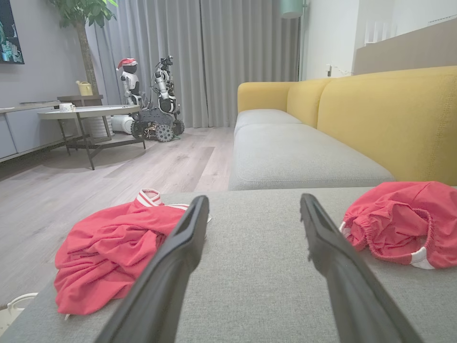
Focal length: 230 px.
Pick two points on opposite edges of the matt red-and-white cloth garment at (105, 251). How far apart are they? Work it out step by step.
Real size: about 22.8 cm
Endpoints: (62, 313), (151, 189)
Apparent size = sqrt((151 - 62)^2 + (313 - 189)^2) = 153 px
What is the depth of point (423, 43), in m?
1.091
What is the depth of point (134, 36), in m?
3.338
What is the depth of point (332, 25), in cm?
217.4
